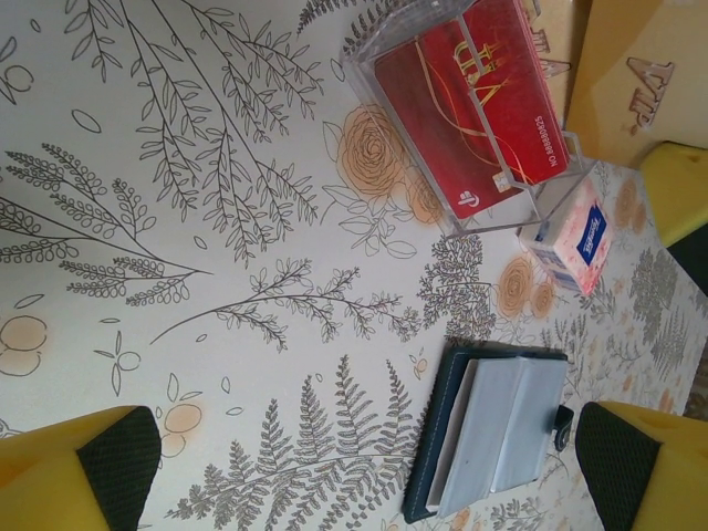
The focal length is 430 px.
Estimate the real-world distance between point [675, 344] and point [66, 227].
~0.678 meters
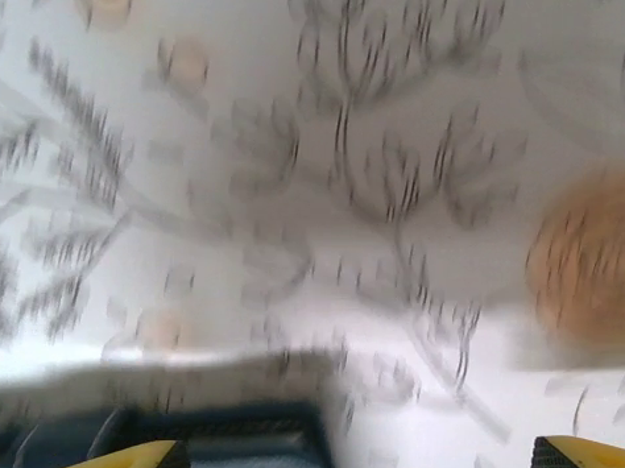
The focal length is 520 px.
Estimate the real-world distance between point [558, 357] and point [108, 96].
~0.101 meters
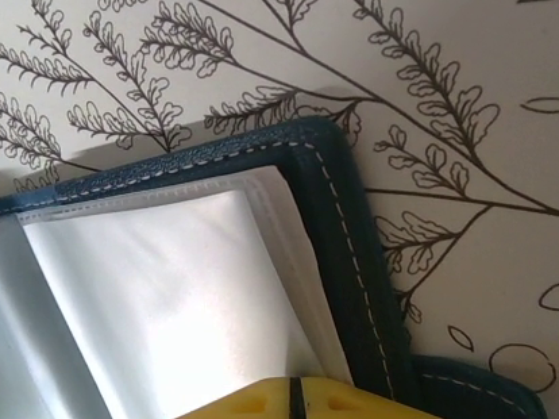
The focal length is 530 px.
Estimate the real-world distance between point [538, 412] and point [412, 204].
~0.036 meters
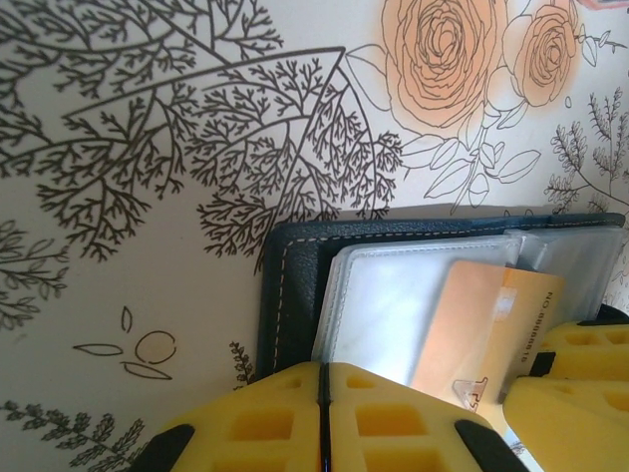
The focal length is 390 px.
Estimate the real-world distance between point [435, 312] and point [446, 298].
~0.005 meters
